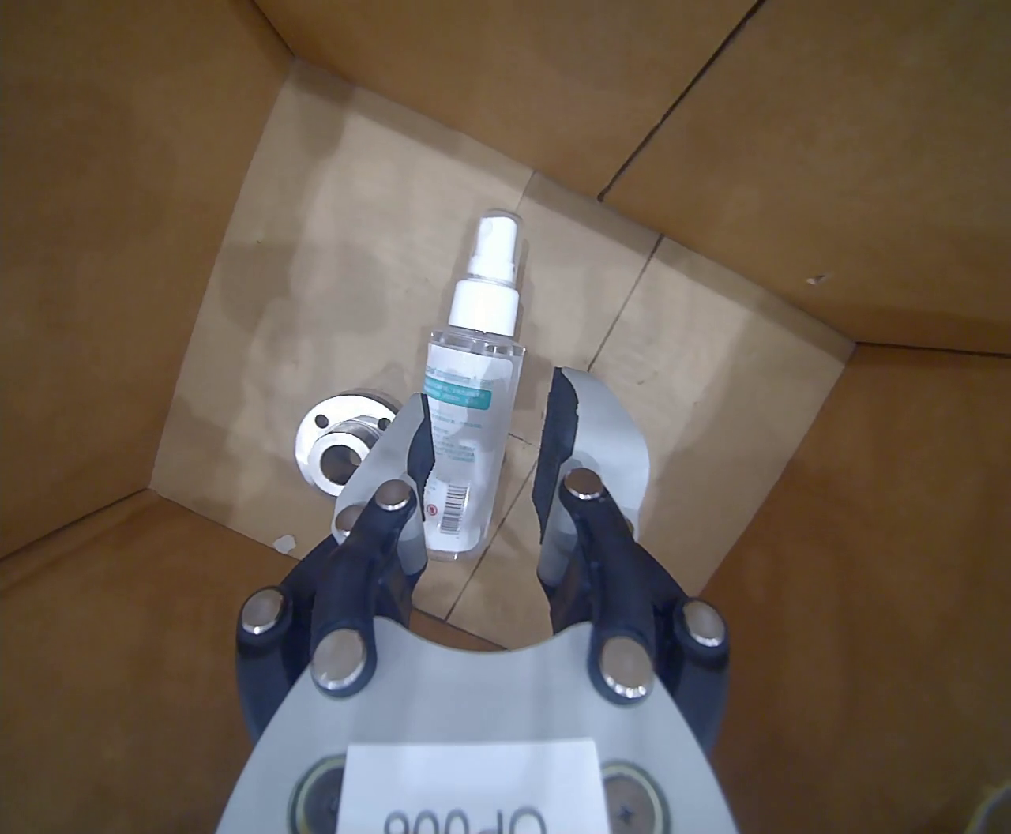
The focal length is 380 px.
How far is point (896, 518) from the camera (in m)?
0.124
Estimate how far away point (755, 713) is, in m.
0.141
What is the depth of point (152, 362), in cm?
16.5
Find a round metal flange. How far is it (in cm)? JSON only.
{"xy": [338, 430], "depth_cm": 16.3}
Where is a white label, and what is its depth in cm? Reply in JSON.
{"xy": [539, 786], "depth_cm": 4.4}
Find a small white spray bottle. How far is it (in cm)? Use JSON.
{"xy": [471, 372], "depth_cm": 13.7}
